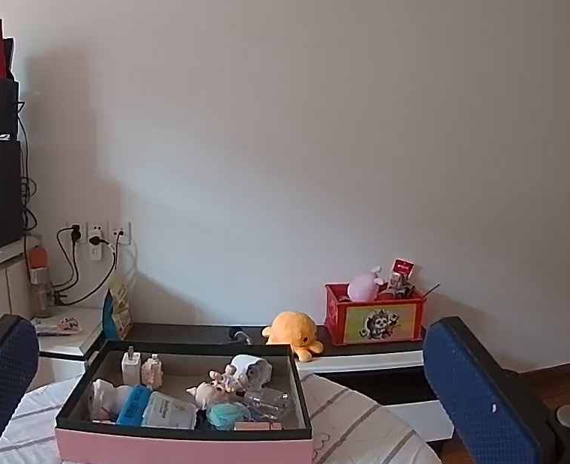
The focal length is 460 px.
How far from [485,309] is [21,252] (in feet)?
6.132

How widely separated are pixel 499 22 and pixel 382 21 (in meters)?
0.563

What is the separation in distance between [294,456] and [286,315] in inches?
41.00

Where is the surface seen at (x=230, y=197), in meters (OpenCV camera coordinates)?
(-0.199, -0.125, 1.678)

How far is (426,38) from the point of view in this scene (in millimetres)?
1680

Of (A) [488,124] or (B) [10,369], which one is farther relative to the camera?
(A) [488,124]

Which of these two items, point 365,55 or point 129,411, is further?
point 365,55

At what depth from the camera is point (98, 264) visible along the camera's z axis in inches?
64.69

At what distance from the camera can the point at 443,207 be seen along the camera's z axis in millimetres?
1774

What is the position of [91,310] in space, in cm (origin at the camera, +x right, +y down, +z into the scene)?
(-71.7, 30.8, 161.8)

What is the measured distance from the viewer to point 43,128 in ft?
5.128

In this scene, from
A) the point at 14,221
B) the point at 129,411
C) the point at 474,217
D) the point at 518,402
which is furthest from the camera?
the point at 474,217

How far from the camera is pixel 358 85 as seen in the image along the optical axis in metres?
1.677

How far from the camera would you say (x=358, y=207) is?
1736 millimetres

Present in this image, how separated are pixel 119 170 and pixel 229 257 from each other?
1.713ft

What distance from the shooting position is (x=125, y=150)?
1.612 m

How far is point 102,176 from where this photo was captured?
1.615m

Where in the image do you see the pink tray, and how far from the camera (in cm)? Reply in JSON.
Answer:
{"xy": [183, 452], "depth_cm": 45.0}
